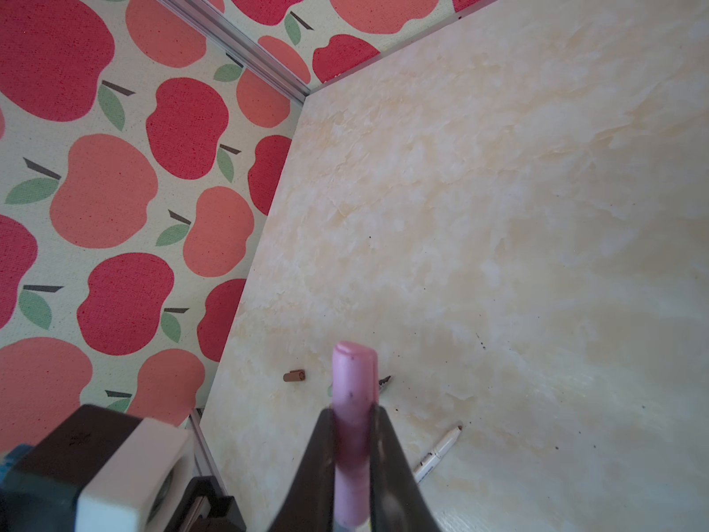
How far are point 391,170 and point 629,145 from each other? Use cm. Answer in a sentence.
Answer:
The vector from point 391,170 to point 629,145 has a length of 23.9 centimeters.
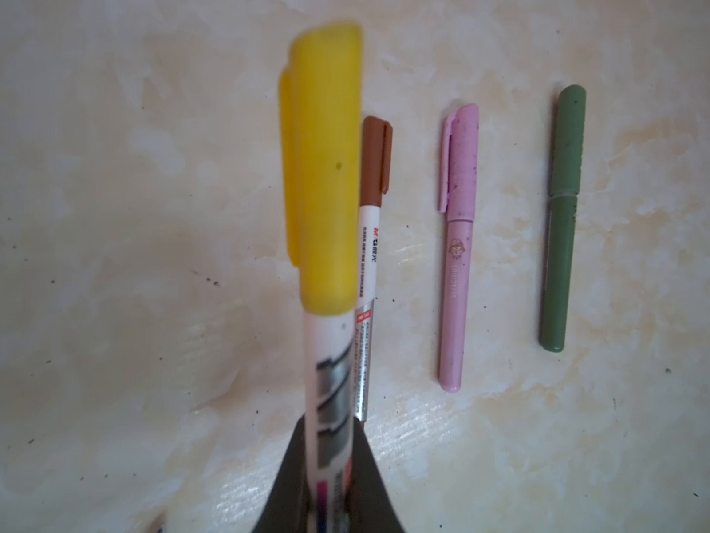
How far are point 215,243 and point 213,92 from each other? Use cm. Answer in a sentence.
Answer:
The vector from point 215,243 to point 213,92 has a length of 6.6 centimeters.
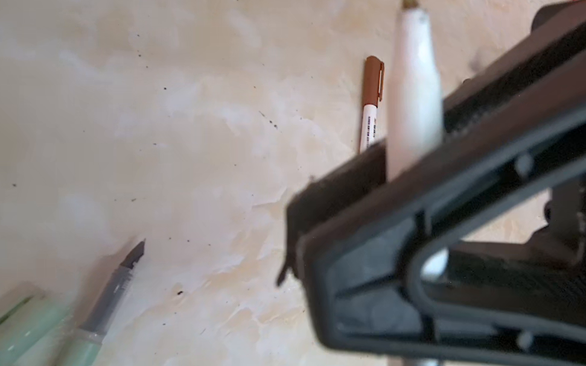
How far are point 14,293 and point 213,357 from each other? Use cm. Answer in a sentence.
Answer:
The vector from point 14,293 to point 213,357 has a length of 8.6 centimeters.
